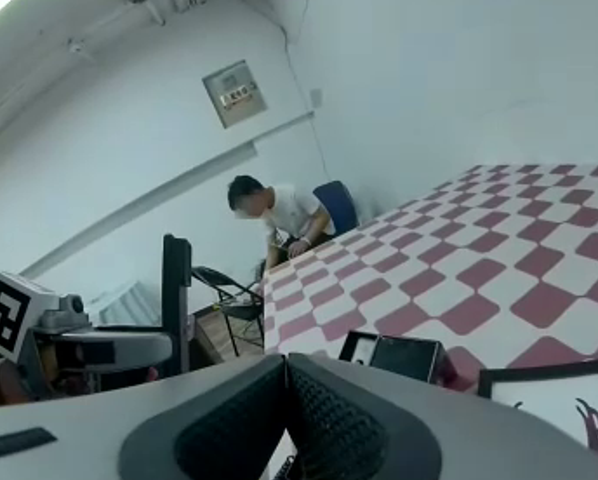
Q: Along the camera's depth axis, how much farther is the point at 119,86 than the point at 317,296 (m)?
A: Roughly 1.49 m.
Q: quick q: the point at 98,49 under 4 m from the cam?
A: yep
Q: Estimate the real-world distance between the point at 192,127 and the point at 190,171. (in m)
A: Around 0.44 m.
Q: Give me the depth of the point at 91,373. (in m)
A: About 0.18 m.
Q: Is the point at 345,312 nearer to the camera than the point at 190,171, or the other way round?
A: That's the point at 345,312.
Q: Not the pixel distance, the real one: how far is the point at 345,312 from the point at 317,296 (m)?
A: I get 0.12 m.
